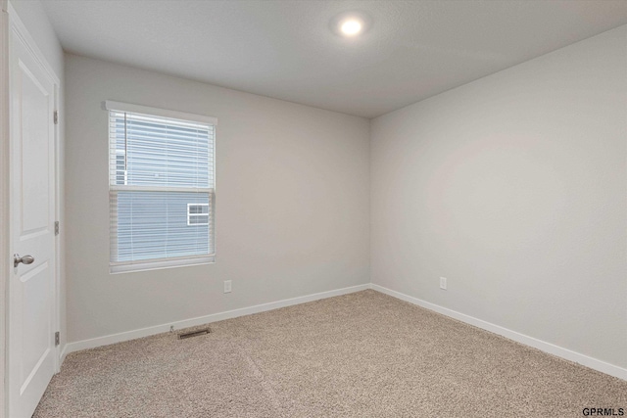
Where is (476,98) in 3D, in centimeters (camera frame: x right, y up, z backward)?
(166, 112, -304)

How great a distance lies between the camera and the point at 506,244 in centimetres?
281

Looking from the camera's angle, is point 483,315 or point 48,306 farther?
point 483,315

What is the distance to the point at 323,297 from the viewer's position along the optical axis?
3.97 metres

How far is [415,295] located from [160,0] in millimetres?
3740

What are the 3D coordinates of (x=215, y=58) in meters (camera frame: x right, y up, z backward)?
(-0.85, 1.30, -2.57)

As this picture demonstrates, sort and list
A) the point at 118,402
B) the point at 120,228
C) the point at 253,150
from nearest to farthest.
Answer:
the point at 118,402, the point at 120,228, the point at 253,150

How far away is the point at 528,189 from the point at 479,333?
1.42m

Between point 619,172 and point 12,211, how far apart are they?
12.2 feet

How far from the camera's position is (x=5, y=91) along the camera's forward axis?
1381 mm

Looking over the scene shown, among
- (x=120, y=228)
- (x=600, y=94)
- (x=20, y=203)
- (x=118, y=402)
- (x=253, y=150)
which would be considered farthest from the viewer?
(x=253, y=150)

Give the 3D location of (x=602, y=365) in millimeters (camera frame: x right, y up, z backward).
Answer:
(2133, -1159, -2213)

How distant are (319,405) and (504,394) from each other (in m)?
1.21

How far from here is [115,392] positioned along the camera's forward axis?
1.98 metres

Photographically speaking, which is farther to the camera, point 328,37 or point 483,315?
point 483,315

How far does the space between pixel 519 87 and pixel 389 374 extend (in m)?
2.68

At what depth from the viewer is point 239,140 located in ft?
10.9

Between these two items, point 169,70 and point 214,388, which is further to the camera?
point 169,70

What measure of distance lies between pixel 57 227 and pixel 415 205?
349cm

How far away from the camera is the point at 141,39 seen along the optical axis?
2.30m

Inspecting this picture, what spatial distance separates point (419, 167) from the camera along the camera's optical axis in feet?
12.0

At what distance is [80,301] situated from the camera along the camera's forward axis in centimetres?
256

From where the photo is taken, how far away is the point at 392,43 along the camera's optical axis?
235cm
